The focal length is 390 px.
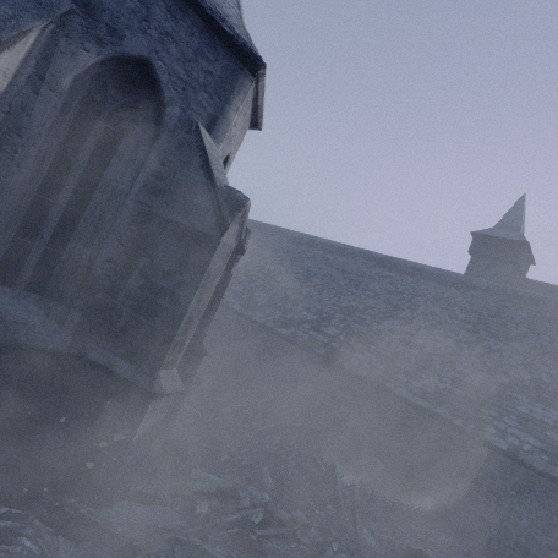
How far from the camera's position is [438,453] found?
11502 millimetres

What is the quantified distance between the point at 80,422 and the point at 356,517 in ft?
21.1

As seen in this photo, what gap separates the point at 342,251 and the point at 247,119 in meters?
16.7

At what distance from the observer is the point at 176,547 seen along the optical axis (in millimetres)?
6058

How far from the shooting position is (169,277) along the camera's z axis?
6043 millimetres

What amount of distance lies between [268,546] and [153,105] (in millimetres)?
7097

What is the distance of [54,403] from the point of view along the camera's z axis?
6.05 meters

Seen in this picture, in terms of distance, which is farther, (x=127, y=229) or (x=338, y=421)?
(x=338, y=421)

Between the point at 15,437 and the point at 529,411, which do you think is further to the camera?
the point at 529,411

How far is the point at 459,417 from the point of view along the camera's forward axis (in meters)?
11.5

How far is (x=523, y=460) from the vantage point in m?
9.91

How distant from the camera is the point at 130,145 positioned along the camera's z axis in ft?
19.7

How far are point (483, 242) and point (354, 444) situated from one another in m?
22.9

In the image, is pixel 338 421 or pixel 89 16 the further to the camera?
pixel 338 421

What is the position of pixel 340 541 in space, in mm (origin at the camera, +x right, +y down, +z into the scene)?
(1244, 5168, 7674)

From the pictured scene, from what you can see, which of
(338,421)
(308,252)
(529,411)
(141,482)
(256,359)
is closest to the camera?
(141,482)

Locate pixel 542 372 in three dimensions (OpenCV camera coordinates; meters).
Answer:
(8.95, 3.18, 12.47)

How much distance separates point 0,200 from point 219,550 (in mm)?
5896

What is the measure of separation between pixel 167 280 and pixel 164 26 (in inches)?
139

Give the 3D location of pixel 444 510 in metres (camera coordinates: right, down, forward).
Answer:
(4.81, 6.69, 10.93)

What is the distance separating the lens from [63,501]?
5.76 metres

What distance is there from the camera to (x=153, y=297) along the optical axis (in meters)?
6.05

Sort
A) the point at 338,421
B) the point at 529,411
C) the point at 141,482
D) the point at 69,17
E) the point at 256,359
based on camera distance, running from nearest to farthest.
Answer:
the point at 69,17 < the point at 141,482 < the point at 529,411 < the point at 338,421 < the point at 256,359
